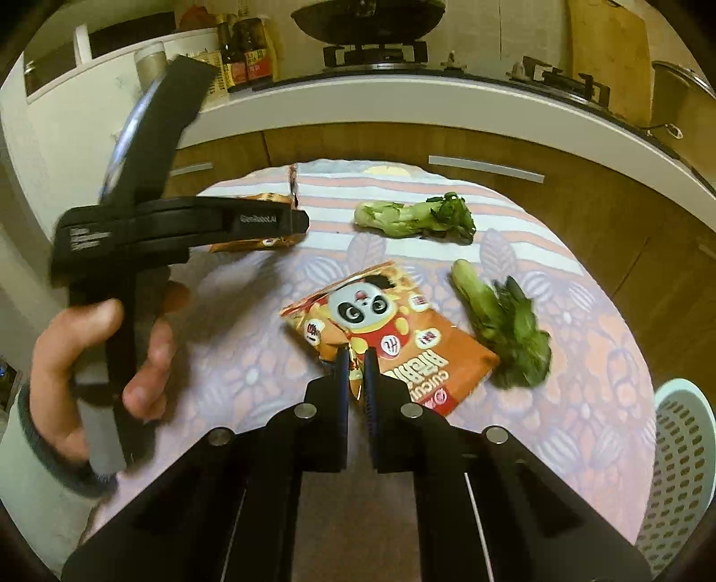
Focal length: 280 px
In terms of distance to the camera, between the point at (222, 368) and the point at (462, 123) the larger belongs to the point at (462, 123).
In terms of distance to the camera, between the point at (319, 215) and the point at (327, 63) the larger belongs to the point at (327, 63).
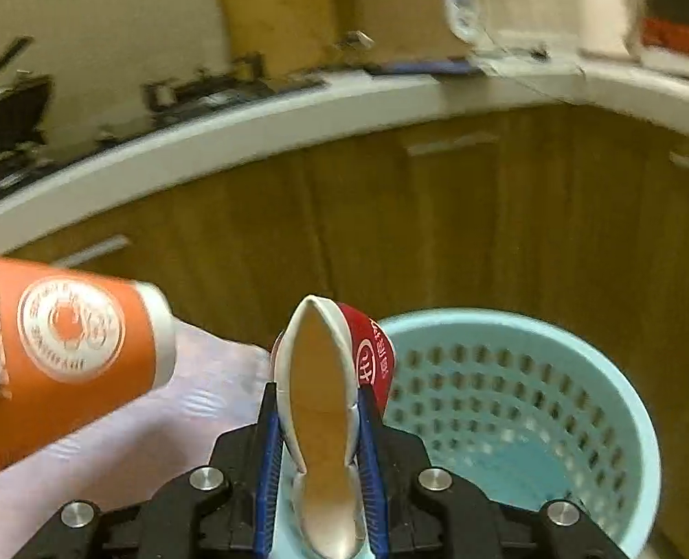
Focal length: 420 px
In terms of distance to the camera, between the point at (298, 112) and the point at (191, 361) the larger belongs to the point at (298, 112).
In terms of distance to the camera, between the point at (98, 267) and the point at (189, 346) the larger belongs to the point at (98, 267).
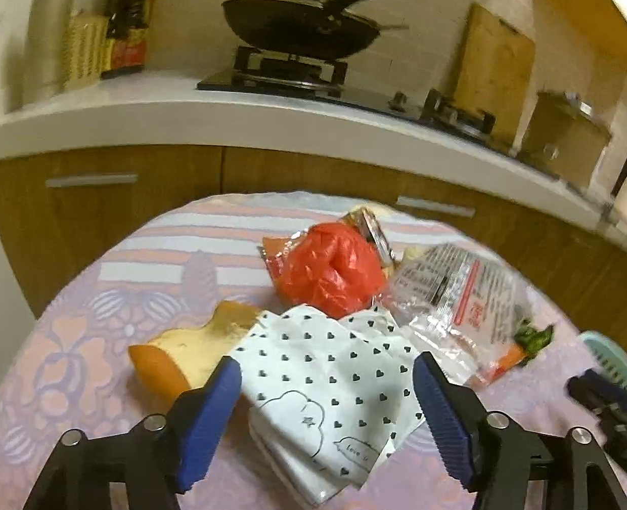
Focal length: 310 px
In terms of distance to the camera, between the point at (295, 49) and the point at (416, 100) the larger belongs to the point at (416, 100).
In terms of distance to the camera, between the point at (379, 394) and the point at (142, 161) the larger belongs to the point at (142, 161).
